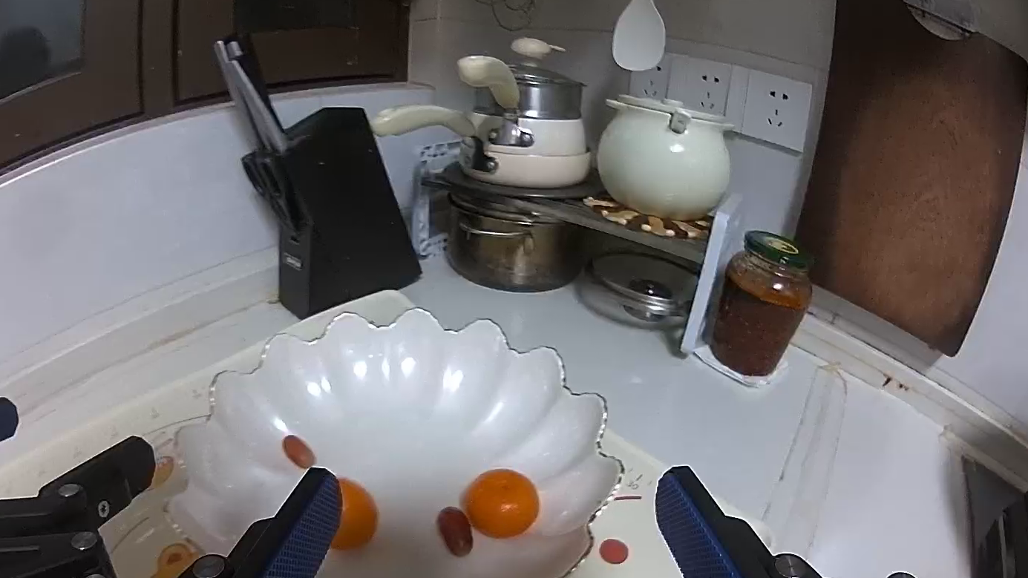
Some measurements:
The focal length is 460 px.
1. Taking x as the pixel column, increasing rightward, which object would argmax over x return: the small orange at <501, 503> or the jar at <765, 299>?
the jar
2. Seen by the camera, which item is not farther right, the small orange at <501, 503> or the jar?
the small orange
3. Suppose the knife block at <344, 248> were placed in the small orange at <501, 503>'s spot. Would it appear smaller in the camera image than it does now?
no
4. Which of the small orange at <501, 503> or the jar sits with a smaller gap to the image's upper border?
the jar
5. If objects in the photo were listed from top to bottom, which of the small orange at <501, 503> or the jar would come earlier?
the jar
